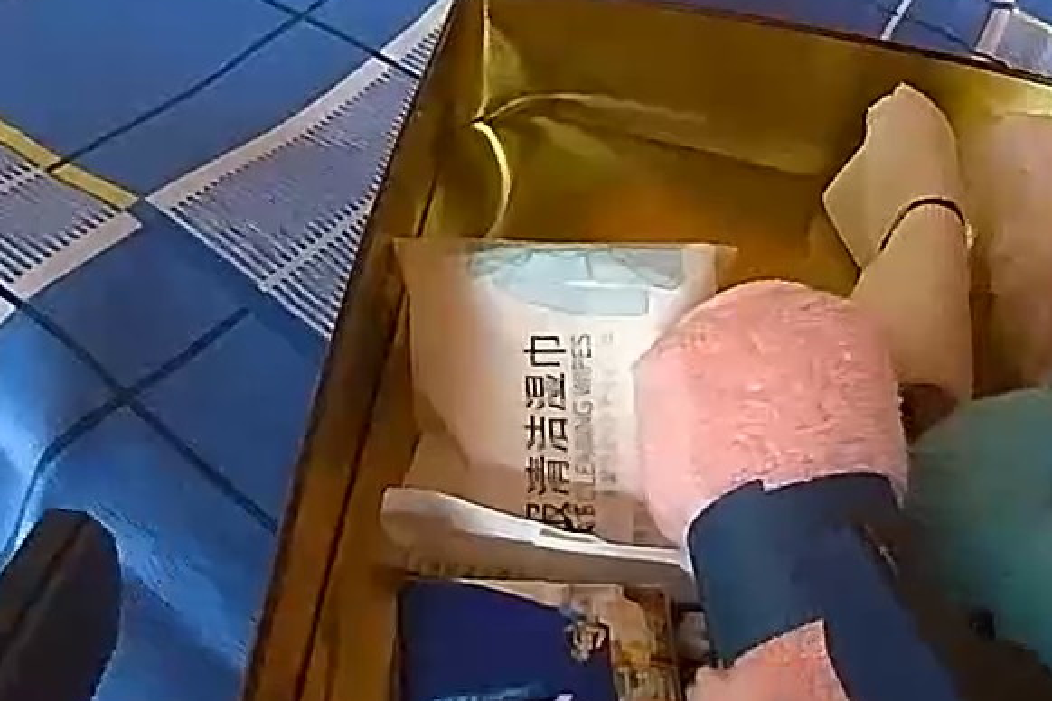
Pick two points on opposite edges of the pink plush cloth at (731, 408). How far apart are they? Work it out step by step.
True size ≈ 5.0 cm
Opposite edges: (640, 430), (894, 370)
Apparent size = sqrt((894 - 640)^2 + (430 - 370)^2) = 261 px
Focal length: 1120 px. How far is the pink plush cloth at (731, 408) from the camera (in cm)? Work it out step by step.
Depth = focal length * true size / apparent size = 1120 * 5.0 / 261 = 21.5 cm
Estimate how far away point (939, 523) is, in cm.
19.0
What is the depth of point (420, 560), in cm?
20.8
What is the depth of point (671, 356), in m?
0.210
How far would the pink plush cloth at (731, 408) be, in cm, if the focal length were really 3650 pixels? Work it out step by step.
Depth = focal length * true size / apparent size = 3650 * 5.0 / 261 = 69.9 cm
